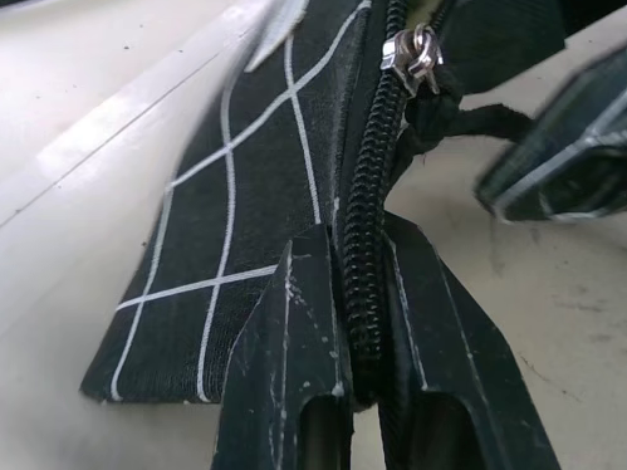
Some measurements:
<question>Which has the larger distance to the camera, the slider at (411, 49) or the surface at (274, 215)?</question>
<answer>The surface at (274, 215).</answer>
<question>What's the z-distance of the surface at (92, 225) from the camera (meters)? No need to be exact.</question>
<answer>Approx. 0.18 m.</answer>
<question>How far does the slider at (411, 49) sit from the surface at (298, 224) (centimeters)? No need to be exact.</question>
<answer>Approx. 5 cm.</answer>
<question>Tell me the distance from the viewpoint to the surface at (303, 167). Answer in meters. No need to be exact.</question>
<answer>Approx. 0.12 m.</answer>
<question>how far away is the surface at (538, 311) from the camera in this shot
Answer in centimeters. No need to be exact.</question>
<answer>Approx. 16 cm.</answer>
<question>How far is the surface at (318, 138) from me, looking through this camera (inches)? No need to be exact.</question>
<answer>Approx. 4 in.</answer>
